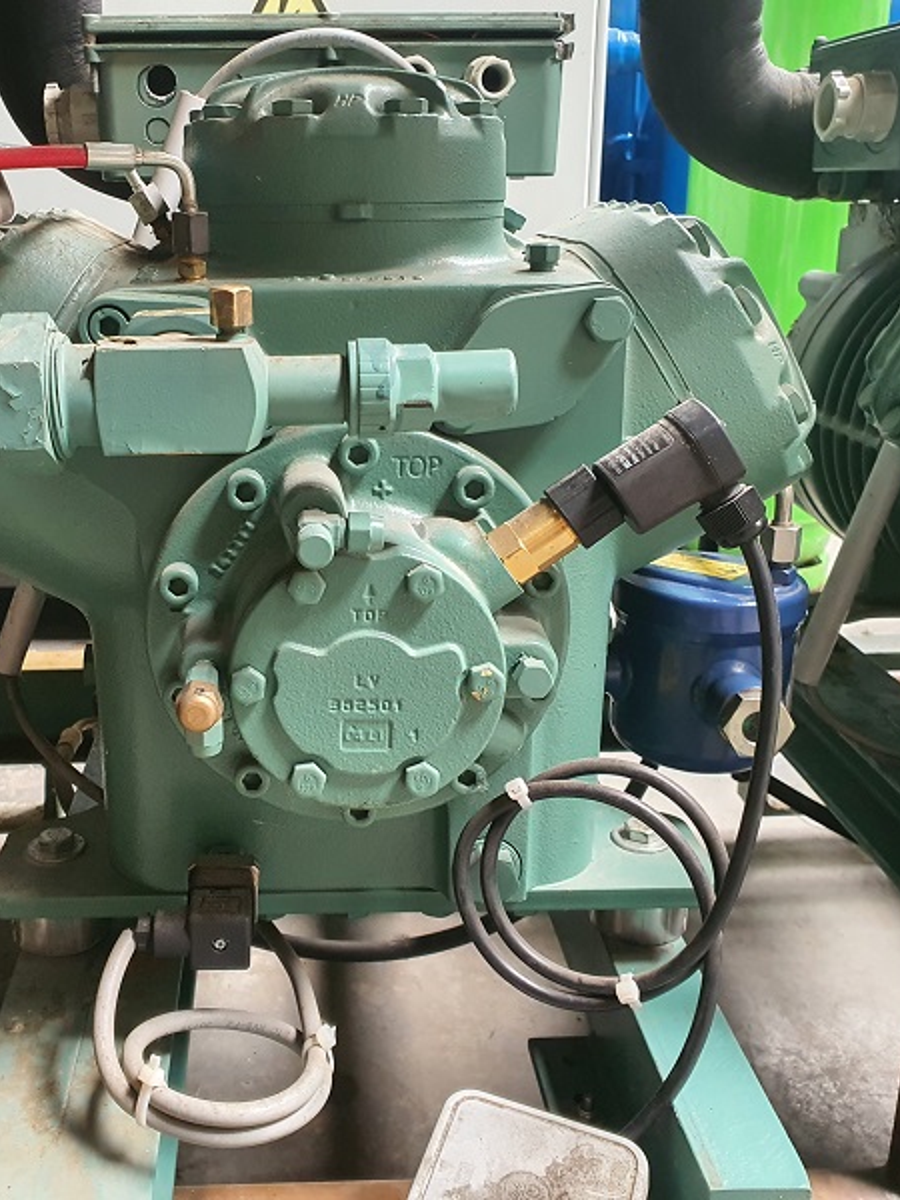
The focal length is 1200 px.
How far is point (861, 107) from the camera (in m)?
0.80
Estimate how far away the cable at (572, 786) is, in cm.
53.9
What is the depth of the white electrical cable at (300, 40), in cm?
65.7
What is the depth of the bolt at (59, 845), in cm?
62.8
